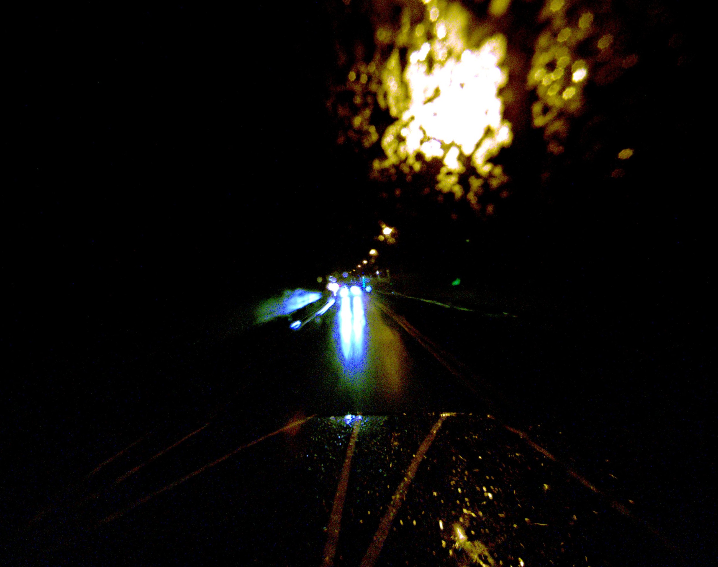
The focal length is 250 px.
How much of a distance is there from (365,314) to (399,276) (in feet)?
78.1

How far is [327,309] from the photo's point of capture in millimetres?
16490

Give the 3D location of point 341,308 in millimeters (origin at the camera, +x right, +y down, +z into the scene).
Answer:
(-1311, 1519, 17211)

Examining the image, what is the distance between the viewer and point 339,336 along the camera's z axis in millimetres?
8184

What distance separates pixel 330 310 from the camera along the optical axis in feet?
54.6

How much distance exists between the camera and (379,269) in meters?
52.3

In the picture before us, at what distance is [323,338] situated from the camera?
312 inches

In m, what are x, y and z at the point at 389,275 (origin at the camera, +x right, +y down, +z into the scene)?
(5.18, -1.89, 44.60)

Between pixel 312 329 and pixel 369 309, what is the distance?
6.96 meters

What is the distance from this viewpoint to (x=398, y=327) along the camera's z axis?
30.9 feet

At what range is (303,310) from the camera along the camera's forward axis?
48.5 feet

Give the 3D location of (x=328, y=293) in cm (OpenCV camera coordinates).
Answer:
(-443, 97, 3517)

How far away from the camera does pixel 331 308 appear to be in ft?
58.3

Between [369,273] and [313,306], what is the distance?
50223 millimetres

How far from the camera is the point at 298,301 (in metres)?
14.8
